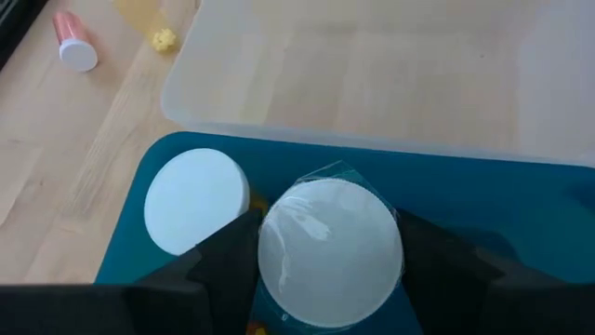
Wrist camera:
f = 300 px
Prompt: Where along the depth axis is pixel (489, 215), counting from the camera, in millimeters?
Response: It's roughly 141 millimeters from the lens.

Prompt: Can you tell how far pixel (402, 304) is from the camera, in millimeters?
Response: Its depth is about 150 millimeters.

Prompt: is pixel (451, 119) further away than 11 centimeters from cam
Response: yes

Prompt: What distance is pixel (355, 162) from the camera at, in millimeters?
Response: Around 118 millimeters.

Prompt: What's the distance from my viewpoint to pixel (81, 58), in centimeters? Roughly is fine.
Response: About 26 centimeters.

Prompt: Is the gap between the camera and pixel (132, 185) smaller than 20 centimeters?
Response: yes

